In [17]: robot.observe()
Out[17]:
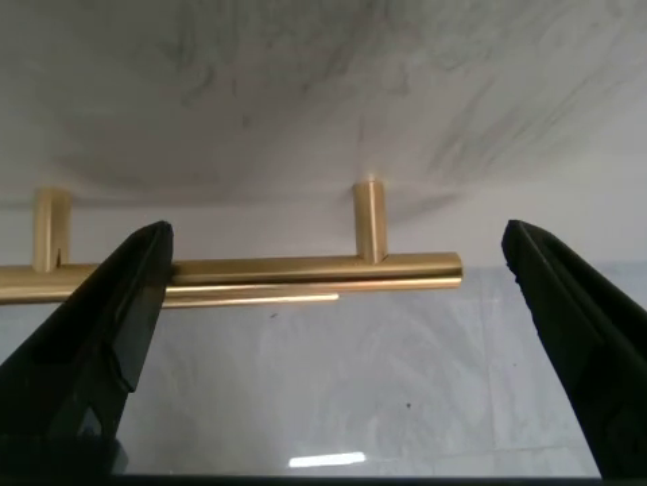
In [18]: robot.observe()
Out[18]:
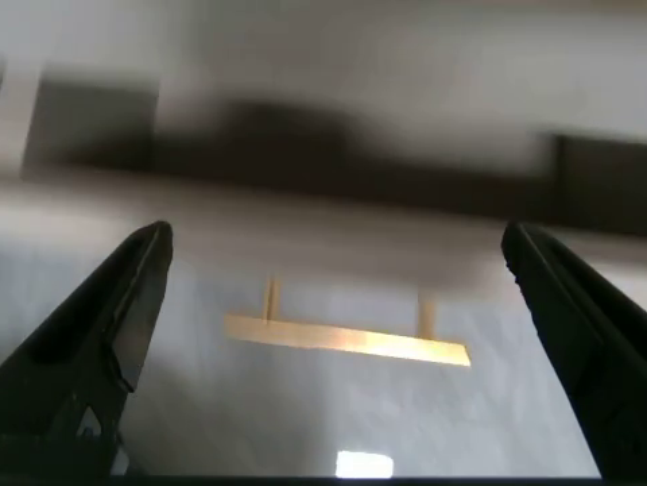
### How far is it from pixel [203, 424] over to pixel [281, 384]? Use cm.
13.4 cm.

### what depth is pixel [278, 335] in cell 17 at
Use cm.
51.2 cm.

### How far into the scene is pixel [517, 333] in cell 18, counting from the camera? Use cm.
65.8 cm.

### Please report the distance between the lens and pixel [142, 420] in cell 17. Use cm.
48.7 cm.

